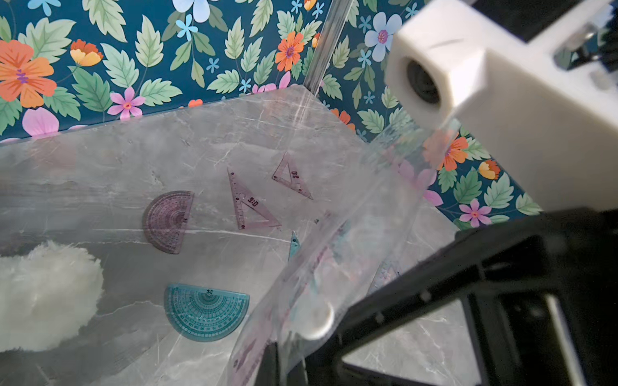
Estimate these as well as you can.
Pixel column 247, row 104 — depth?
59.0 centimeters
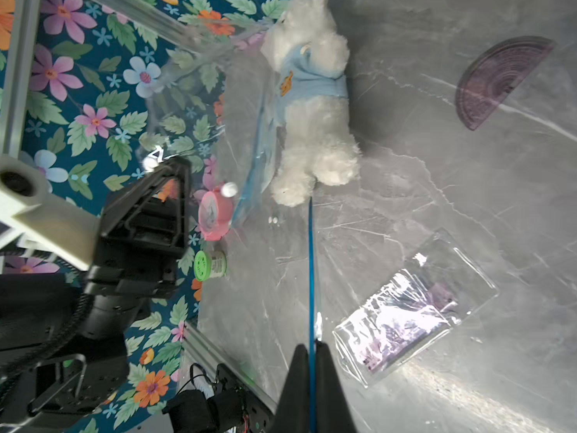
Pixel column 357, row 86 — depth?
41.0 centimeters
